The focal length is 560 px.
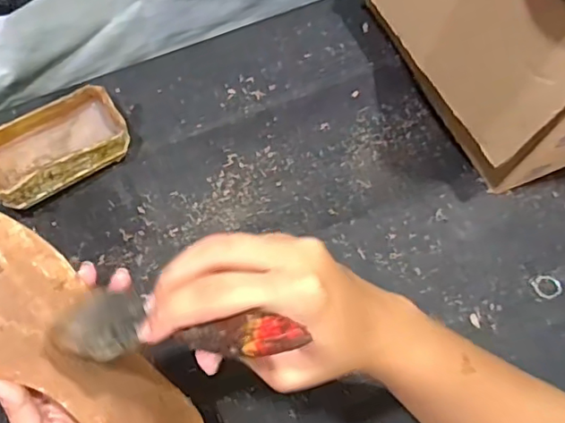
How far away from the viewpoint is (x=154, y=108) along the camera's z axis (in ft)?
1.738

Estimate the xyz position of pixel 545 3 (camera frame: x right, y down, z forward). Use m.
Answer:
(0.163, -0.132, 0.401)

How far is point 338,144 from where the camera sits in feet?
1.896

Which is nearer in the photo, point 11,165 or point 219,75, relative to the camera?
point 11,165

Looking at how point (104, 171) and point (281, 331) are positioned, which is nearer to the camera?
point (281, 331)

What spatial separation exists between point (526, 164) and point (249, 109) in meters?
0.241

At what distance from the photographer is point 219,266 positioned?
24.5 cm

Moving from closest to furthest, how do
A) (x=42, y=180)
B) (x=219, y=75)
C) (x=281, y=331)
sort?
1. (x=281, y=331)
2. (x=42, y=180)
3. (x=219, y=75)

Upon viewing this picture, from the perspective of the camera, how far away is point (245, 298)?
236 millimetres

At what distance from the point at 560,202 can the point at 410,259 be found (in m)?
0.143

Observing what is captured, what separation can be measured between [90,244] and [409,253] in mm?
283

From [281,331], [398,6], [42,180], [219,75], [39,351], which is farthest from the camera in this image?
[219,75]

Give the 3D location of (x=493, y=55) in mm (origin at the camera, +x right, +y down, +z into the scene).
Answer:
(148, -111, 446)

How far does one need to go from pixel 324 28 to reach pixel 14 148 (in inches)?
12.96

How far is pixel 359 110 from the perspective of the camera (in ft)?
1.935

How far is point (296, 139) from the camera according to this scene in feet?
1.860

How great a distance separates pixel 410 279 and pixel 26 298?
315 mm

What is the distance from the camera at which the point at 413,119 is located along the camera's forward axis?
60.1 centimetres

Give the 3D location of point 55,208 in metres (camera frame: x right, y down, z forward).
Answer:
(-0.211, -0.003, 0.497)

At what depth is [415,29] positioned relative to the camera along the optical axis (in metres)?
0.498

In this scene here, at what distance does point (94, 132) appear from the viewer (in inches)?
19.85

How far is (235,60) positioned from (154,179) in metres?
0.148

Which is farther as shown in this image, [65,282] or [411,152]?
[411,152]
